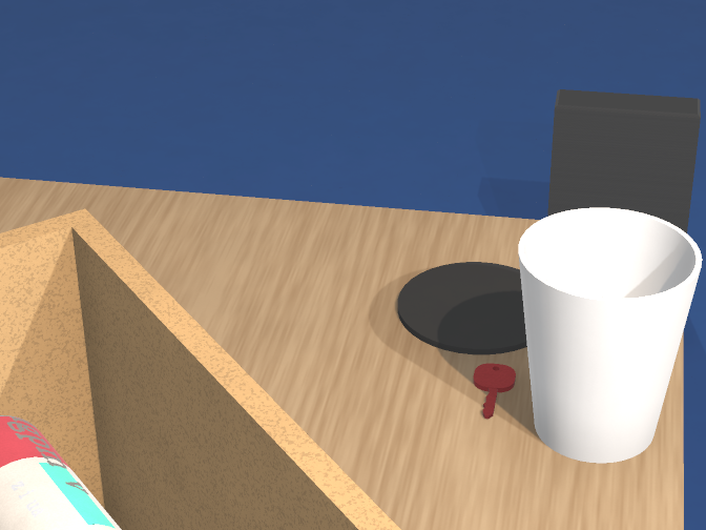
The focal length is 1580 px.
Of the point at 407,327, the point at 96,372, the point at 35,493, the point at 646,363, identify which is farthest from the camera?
the point at 407,327

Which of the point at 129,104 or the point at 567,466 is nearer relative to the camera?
the point at 567,466

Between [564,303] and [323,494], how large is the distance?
257 mm

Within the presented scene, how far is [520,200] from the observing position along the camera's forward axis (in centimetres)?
260.1

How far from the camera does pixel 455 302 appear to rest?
943 millimetres

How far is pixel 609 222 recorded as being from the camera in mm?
827

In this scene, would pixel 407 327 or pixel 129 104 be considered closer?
pixel 407 327

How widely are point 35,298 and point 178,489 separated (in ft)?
0.356

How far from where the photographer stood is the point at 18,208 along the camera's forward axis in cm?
105.3

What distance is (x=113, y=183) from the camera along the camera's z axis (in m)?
2.663

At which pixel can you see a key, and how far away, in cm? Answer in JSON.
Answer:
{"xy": [493, 383], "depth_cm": 87.4}

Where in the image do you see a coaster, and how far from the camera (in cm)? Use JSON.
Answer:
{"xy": [465, 308], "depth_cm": 93.7}

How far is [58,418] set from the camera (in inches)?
28.97

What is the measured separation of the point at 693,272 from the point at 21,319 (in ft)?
1.058

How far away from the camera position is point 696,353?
2220 millimetres

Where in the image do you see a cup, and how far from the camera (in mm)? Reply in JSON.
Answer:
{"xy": [599, 340], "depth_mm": 767}

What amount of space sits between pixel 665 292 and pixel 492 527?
0.469 ft

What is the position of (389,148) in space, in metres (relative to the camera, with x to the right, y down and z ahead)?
(0.063, -0.203, 2.762)

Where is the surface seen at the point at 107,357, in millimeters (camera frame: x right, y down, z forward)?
(-109, 41, 702)

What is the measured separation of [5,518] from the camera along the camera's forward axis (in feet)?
1.991
